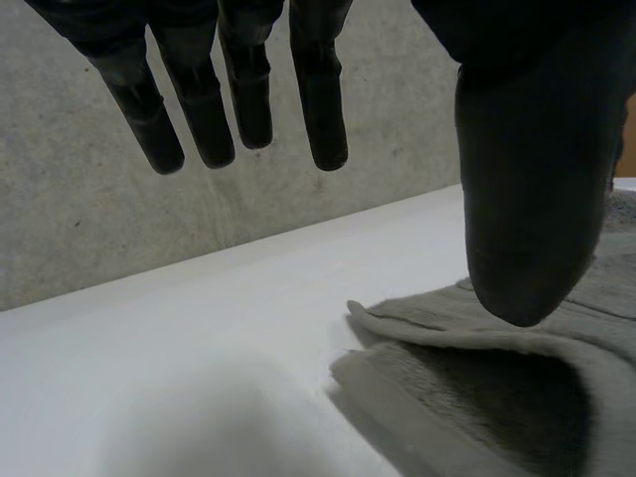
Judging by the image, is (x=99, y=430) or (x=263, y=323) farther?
(x=263, y=323)

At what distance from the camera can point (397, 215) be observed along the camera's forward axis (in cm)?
72.1

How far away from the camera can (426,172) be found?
2.968 feet

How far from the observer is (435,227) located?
0.566 m

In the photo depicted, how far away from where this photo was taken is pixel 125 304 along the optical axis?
48.3cm

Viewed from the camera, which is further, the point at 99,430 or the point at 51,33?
the point at 51,33

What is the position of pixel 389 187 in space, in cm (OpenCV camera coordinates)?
(15.4, -12.0, 85.9)

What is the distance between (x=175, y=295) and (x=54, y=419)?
224mm

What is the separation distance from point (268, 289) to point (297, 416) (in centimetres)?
22.7

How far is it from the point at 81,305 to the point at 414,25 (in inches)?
32.53

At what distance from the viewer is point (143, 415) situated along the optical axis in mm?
243

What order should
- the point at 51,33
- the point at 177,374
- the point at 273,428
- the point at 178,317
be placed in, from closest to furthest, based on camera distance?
the point at 273,428
the point at 177,374
the point at 178,317
the point at 51,33

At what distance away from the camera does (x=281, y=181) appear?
740mm

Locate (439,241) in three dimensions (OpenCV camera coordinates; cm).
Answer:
(15.1, 0.0, 48.7)

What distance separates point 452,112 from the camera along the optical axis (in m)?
0.918

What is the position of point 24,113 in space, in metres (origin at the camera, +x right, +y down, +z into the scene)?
(-0.415, -0.181, 0.544)

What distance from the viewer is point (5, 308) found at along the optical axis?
22.15 inches

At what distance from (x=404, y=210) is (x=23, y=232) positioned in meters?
0.627

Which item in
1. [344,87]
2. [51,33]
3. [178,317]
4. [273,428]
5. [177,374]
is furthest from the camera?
[344,87]

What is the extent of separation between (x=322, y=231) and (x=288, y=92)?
0.266 meters

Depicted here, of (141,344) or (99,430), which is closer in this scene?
(99,430)

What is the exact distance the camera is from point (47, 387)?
305 mm

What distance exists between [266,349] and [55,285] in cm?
46.5
